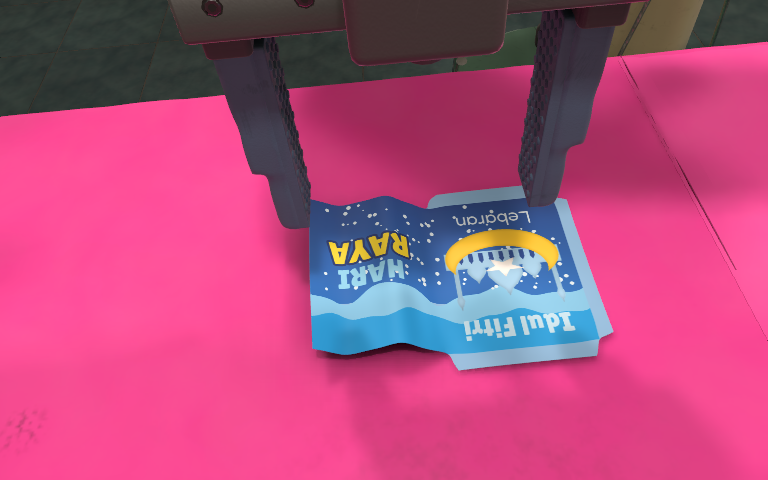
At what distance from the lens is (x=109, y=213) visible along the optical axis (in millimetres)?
321

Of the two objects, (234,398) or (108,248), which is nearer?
(234,398)

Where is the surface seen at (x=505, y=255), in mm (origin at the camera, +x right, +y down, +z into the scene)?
(59, 8, 285)

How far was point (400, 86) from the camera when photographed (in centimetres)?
37.3

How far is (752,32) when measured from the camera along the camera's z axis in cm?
156.3

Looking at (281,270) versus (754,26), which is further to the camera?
(754,26)

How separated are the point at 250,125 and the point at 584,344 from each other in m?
0.168

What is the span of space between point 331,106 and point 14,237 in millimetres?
192

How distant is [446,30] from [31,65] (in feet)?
6.384

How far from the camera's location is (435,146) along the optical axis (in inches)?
13.26

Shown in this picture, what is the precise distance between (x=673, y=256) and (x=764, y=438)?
88 millimetres

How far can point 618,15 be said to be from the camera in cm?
14.9

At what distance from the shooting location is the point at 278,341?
0.265 metres

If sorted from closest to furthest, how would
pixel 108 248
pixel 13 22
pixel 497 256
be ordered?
pixel 497 256 → pixel 108 248 → pixel 13 22

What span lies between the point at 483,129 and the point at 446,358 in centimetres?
14.9

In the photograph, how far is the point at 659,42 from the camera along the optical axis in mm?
1035

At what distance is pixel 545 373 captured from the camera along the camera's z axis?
0.247m

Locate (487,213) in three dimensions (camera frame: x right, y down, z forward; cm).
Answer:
(5.3, -1.4, 30.2)

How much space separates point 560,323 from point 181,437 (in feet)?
0.553

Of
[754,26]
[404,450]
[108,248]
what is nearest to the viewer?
[404,450]

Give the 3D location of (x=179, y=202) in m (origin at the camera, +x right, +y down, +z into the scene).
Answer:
(-0.113, -0.021, 0.323)

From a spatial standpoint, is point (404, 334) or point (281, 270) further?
point (281, 270)

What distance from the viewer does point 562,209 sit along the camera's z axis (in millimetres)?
300
